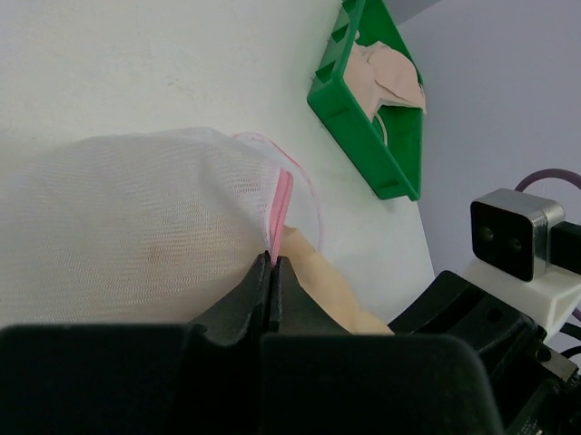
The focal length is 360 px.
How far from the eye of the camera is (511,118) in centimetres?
67.2

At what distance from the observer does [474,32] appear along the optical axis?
2.328ft

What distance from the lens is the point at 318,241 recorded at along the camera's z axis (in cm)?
42.5

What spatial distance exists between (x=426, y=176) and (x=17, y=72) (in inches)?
28.63

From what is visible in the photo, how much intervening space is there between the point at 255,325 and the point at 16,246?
0.615 ft

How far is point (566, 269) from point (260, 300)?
0.592 ft

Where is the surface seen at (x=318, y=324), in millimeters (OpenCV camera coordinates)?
(6, 23, 79)

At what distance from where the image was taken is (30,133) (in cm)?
21.4

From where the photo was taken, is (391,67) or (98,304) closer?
(98,304)

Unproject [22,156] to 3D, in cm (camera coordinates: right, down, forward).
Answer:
(-15.8, -3.8, 20.8)

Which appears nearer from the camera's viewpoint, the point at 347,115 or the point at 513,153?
the point at 347,115

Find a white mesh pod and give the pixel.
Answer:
[137, 245]

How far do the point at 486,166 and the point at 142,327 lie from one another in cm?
78.9

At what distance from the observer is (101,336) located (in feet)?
0.109

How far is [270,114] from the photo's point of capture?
0.412m

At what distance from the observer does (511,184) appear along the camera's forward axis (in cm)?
67.3

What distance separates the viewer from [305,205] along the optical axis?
42.3 cm
